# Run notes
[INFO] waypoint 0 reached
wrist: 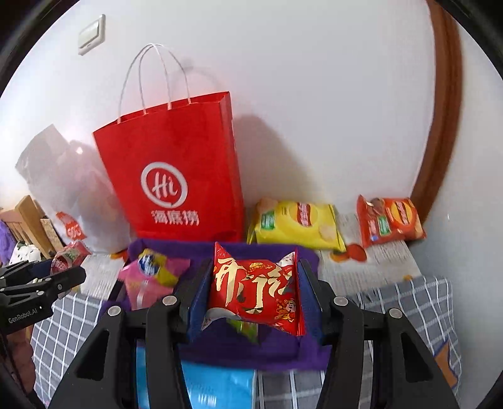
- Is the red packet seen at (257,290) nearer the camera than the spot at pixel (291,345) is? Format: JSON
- {"answer": true}
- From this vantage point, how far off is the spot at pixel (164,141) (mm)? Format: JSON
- {"answer_mm": 225}
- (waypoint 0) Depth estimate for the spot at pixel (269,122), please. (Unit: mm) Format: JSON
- {"answer_mm": 320}
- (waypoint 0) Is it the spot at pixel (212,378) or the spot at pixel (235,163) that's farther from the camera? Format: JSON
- {"answer": "spot at pixel (235,163)"}
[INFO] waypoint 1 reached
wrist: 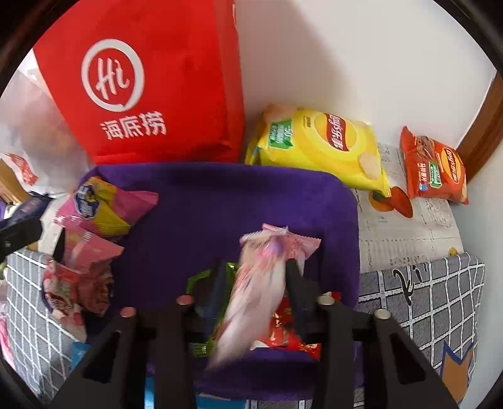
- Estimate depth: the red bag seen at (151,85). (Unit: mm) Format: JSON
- {"answer_mm": 122}
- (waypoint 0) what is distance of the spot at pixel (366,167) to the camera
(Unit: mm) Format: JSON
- {"answer_mm": 370}
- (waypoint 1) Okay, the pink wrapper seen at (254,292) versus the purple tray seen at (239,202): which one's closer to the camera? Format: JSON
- {"answer": "pink wrapper"}
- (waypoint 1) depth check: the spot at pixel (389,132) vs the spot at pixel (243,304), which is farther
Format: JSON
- {"answer": "spot at pixel (389,132)"}
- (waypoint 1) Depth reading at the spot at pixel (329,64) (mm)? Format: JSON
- {"answer_mm": 185}
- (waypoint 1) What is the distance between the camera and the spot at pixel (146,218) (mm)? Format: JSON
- {"answer_mm": 199}
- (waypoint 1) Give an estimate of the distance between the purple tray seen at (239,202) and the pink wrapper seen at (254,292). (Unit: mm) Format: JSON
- {"answer_mm": 127}
